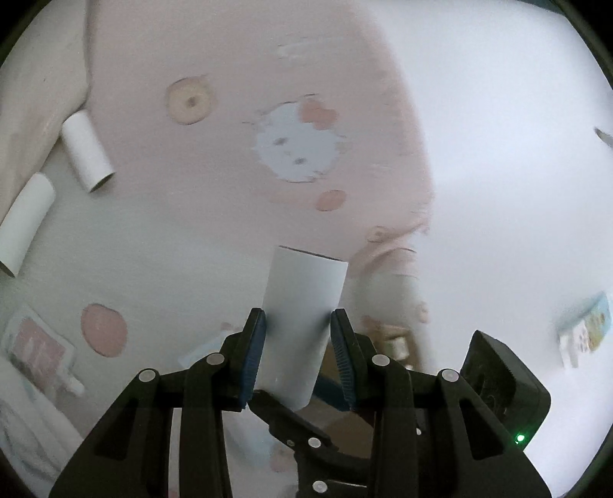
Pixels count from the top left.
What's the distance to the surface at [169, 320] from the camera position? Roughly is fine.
~24 centimeters
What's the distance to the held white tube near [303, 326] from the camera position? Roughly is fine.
~12 centimeters
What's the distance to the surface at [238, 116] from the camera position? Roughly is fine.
~27 centimeters
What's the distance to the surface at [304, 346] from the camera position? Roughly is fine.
~12 centimeters
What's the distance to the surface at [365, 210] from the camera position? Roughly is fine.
~54 centimeters
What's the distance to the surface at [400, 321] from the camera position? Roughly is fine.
~55 centimeters
